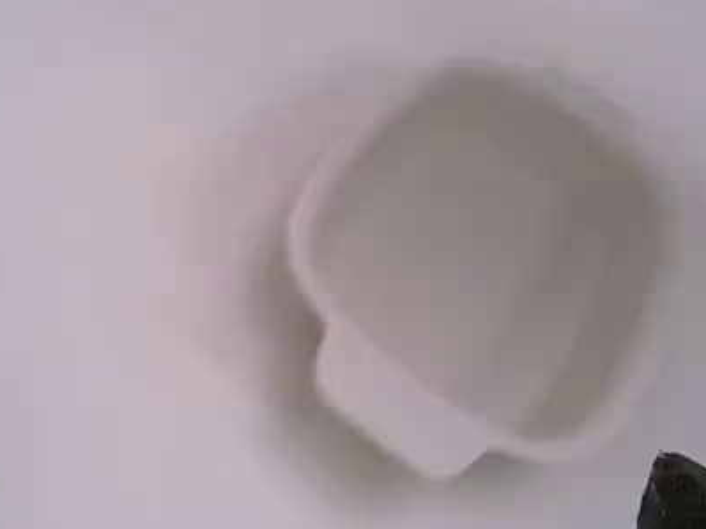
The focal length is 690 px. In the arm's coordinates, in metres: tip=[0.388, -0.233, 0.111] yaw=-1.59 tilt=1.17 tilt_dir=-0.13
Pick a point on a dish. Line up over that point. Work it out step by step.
Dish: pixel (483, 291)
Going straight down, the gripper lands: below the picture
Error right in the picture ≈ 0.119 m
Error up in the picture ≈ 0.152 m
Picture right, in the arm's axes = (cos(yaw), sin(yaw)) = (cos(-1.59), sin(-1.59)) = (-0.019, -1.000)
Picture up, in the arm's axes = (-sin(yaw), cos(yaw)) = (1.000, -0.019)
Move = error right × picture right + error up × picture up = 0.119 × (-0.019, -1.000) + 0.152 × (1.000, -0.019) = (0.150, -0.122) m
New position = tip + move = (0.388, -0.233) + (0.150, -0.122) = (0.538, -0.355) m
Length of the move = √(0.150² + (-0.122)²) = 0.193 m
Lined up already (within 0.02 m)? 0.193 ≥ 0.02, so no
